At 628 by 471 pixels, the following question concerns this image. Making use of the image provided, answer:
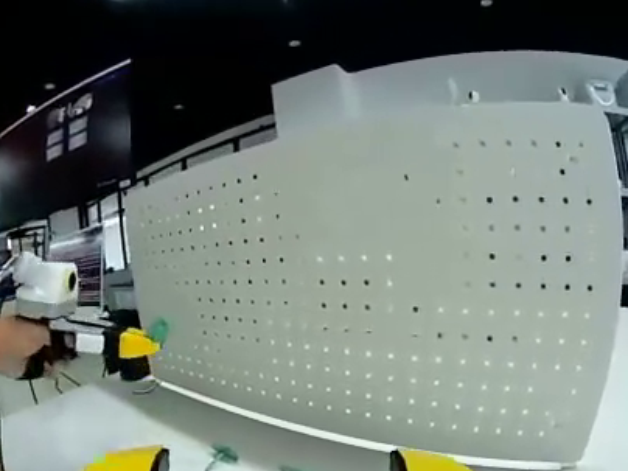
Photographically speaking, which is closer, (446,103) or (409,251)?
(409,251)

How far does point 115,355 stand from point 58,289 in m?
0.10

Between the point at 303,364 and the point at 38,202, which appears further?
the point at 38,202

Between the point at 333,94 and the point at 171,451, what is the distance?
3.00m

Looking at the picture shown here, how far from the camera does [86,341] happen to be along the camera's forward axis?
0.27 meters

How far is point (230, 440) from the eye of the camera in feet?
1.18

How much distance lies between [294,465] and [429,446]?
0.16 metres

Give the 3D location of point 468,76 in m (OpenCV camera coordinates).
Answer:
(1.317, -1.388, 2.341)

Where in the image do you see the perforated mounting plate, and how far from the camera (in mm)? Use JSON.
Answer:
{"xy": [411, 274], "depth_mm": 312}

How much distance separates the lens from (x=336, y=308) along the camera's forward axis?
0.35 meters

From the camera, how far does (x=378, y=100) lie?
277.2 centimetres

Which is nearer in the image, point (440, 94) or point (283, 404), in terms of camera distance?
point (283, 404)

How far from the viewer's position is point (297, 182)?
366mm

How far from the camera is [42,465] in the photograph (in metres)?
0.24

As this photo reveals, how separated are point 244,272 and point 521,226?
12.69 inches

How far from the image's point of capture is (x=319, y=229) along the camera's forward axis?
0.36 meters

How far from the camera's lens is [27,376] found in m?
0.25

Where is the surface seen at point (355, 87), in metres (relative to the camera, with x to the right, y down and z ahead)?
(0.411, -1.399, 2.870)
